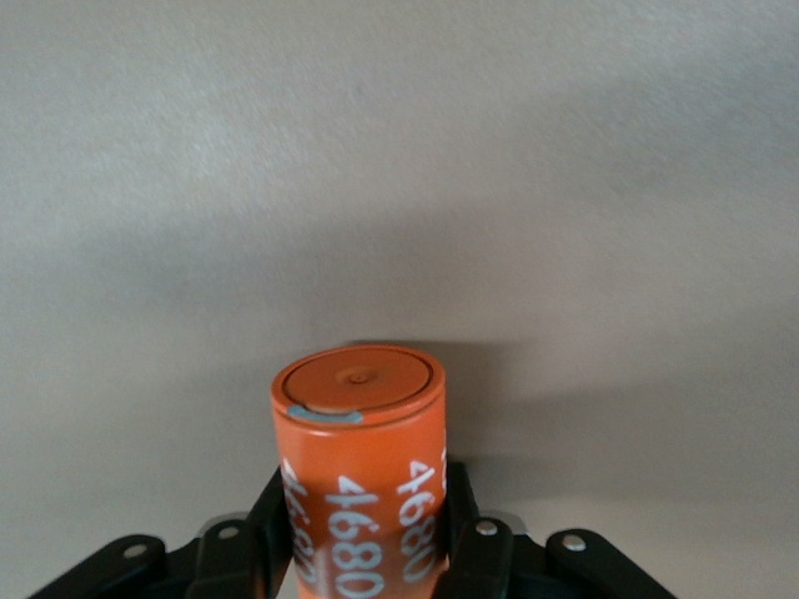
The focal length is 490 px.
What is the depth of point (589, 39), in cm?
11.6
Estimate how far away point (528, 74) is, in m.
0.121
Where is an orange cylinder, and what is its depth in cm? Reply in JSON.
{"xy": [358, 408], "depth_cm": 10.9}
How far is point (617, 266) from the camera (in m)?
0.132
